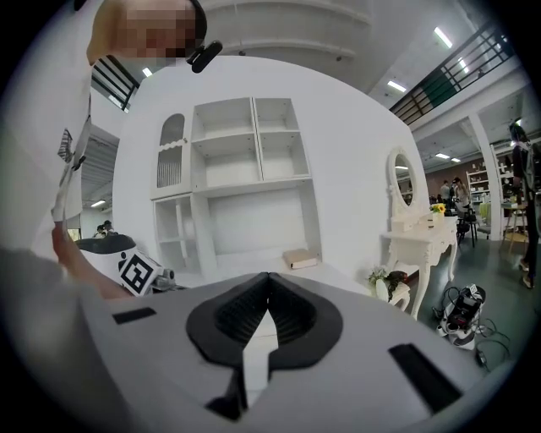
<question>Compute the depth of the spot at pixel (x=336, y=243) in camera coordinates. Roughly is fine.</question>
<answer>It's 38 inches away.</answer>
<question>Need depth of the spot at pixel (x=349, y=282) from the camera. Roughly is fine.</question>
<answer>Estimated at 18 inches.</answer>
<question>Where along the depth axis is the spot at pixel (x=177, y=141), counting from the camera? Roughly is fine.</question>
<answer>Looks like 25 inches.</answer>
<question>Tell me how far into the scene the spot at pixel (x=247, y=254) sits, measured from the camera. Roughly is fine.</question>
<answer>35 inches.</answer>
